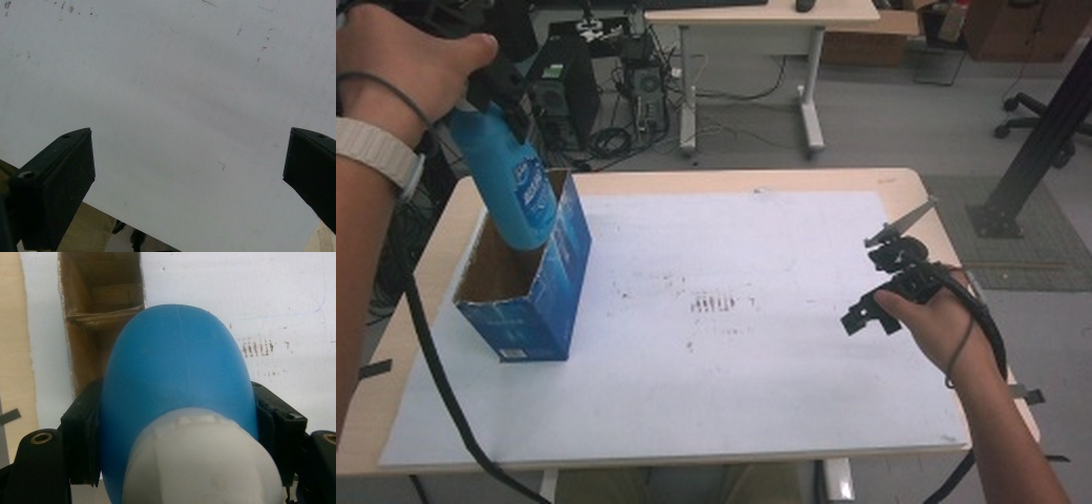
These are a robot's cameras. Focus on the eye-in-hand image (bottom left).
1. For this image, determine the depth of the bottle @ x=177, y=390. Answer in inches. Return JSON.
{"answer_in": 2.8}
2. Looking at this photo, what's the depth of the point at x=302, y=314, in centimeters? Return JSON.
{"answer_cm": 48.5}
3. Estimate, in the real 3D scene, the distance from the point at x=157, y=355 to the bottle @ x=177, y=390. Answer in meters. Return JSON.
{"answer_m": 0.014}
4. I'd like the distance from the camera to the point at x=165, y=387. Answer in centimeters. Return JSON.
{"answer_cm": 7.2}
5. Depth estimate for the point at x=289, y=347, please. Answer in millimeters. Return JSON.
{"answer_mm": 485}
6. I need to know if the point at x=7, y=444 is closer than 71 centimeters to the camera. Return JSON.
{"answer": true}
